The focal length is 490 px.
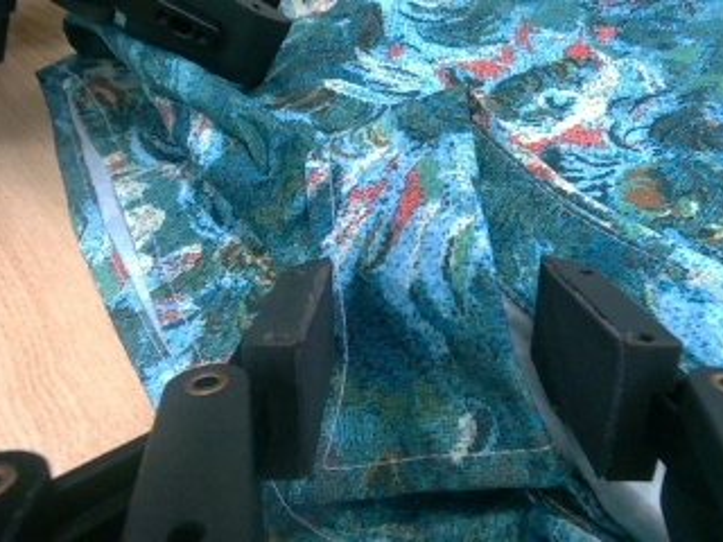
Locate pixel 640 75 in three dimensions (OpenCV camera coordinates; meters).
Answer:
(0.085, -0.059, 0.143)

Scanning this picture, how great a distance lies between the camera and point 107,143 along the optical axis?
0.154 meters

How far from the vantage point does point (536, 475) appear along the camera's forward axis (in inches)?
2.99

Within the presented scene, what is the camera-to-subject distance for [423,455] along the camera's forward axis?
80 millimetres

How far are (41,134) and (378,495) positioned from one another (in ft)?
0.519

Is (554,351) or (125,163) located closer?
(554,351)

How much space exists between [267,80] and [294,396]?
0.114 m

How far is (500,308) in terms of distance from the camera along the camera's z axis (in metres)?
0.083

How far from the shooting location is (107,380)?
11.5 cm

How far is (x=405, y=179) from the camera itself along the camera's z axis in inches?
3.71

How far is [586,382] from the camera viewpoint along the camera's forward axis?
0.074 meters

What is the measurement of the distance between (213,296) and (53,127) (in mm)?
98

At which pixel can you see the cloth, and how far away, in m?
(412,281), 0.088 m

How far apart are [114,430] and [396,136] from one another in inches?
3.43

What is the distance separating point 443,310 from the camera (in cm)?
8.6

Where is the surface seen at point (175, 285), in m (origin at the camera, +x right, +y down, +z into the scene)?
(-0.046, 0.004, 0.126)

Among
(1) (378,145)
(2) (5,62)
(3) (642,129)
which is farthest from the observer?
(2) (5,62)

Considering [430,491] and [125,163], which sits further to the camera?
[125,163]
